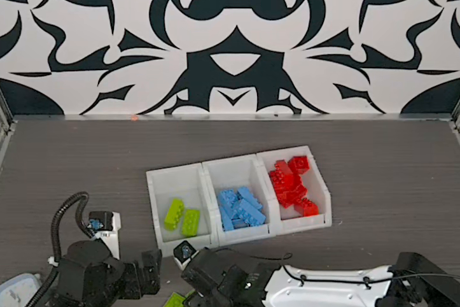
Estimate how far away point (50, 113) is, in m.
1.28
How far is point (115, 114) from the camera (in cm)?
127.7
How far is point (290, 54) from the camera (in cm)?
114.3
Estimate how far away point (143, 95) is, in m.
1.24
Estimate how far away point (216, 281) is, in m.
0.70
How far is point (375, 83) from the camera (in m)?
1.22
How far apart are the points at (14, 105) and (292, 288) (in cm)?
95.0
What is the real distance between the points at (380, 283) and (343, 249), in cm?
51.7
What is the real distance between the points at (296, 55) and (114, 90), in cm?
45.6
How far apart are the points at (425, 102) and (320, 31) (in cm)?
37.6
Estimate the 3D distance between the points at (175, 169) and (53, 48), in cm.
41.4
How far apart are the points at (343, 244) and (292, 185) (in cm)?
16.6
